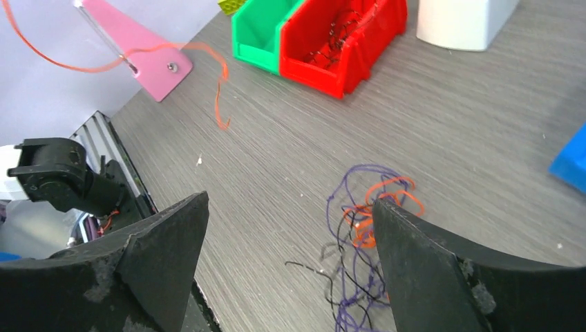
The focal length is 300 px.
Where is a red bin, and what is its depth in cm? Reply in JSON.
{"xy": [338, 32], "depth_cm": 47.1}
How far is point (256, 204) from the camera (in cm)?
39.6
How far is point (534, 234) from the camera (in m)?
0.26
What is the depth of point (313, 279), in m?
0.32
